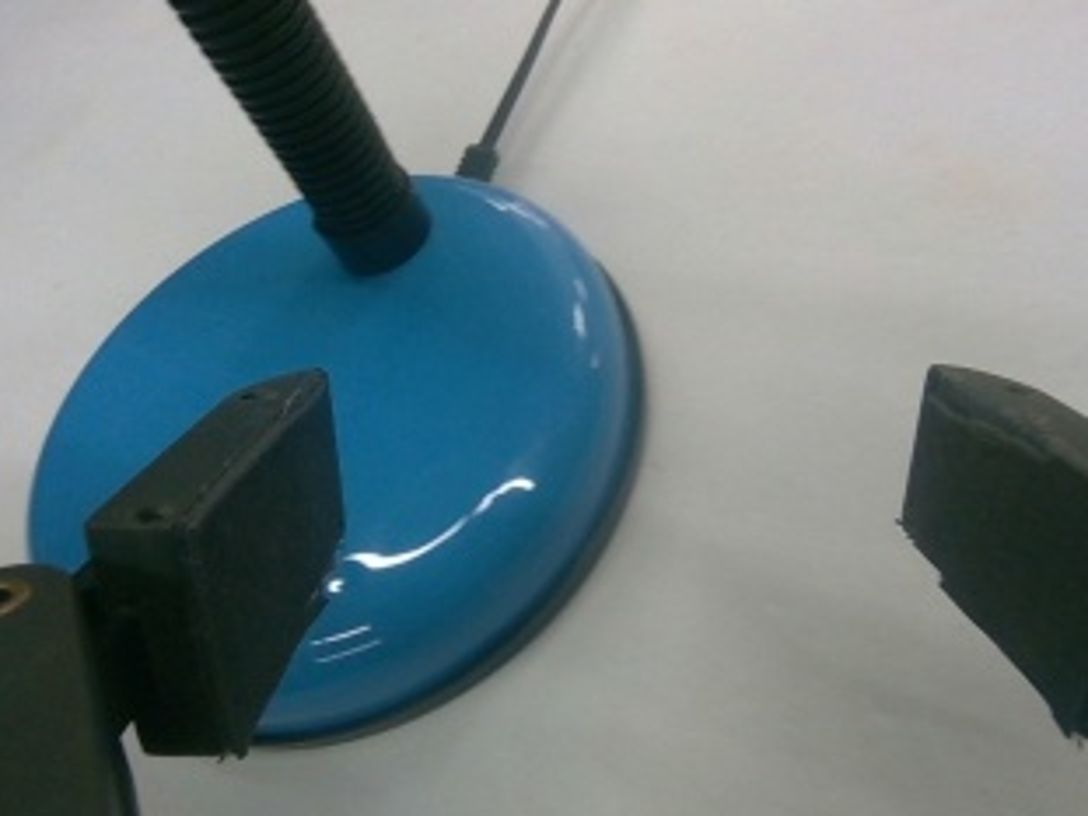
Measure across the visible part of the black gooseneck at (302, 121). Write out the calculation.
True span ≈ 2.2 cm
Endpoints: (265, 145), (356, 86)
Apparent span = √((356 - 265)² + (145 - 86)²) = 108 px
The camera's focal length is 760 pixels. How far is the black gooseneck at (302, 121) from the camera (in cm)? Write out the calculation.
Distance = focal length × true span / apparent span = 760 × 2.2 / 108 = 15.5 cm
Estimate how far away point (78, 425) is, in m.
0.170
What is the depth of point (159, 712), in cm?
6.9
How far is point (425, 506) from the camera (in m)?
0.137
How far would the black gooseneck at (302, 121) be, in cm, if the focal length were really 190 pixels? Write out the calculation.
Distance = focal length × true span / apparent span = 190 × 2.2 / 108 = 3.9 cm
